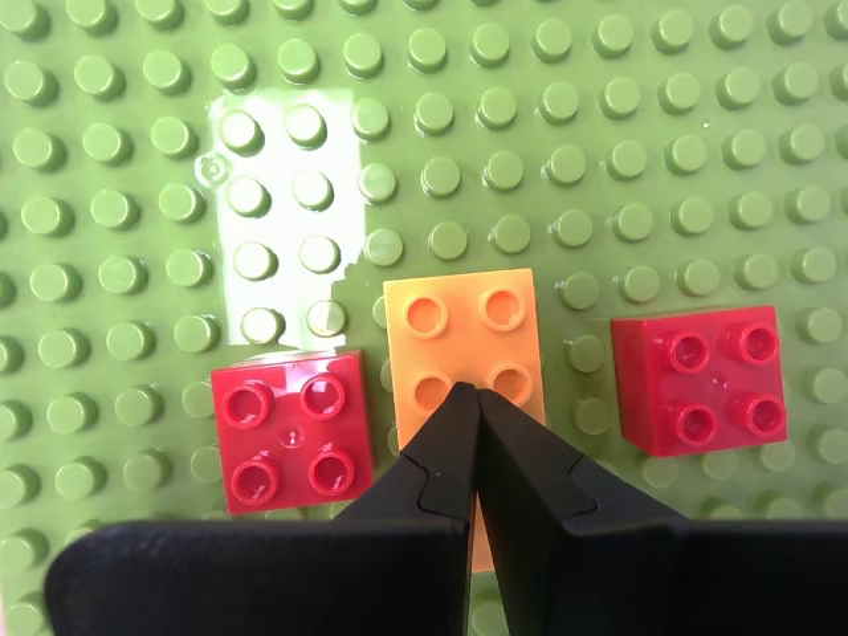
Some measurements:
Judging by the image, how wide do you think one of the red bricks is in centimetres? Format: JSON Answer: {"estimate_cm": 3}
What is the distance between the camera and the yellow brick in centimetres? Format: JSON Answer: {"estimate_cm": 10}
Checking: how far is the baseplate from my camera right now in centimetres? Format: JSON Answer: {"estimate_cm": 11}
